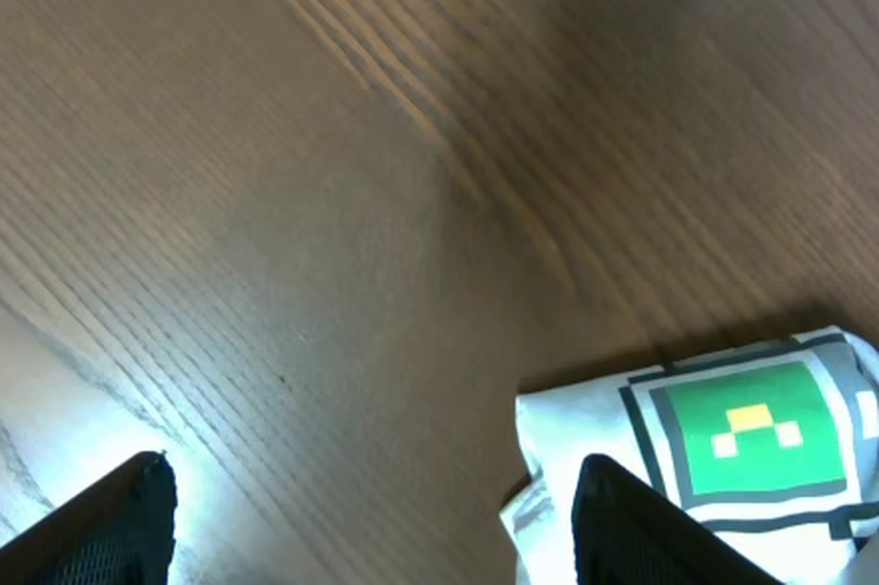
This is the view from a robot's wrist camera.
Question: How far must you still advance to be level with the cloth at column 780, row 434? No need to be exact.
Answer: 14 cm

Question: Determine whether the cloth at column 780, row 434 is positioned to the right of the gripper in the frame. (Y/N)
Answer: Y

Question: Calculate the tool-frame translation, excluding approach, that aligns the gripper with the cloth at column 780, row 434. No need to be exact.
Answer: right: 18 cm; down: 11 cm

